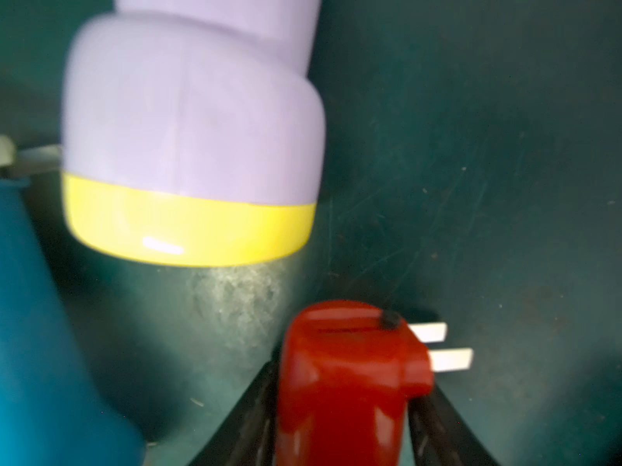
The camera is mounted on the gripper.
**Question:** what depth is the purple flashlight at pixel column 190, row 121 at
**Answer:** 4.5 centimetres

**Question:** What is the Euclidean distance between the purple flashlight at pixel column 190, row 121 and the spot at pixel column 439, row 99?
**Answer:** 6.6 centimetres

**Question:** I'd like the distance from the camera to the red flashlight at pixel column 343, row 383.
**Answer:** 6.5 centimetres

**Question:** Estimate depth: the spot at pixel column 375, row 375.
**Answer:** 6.5 centimetres

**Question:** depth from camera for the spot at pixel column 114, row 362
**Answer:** 10.6 centimetres

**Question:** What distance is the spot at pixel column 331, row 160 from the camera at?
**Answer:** 8.0 centimetres

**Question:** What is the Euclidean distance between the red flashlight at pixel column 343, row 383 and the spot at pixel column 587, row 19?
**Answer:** 11.2 centimetres

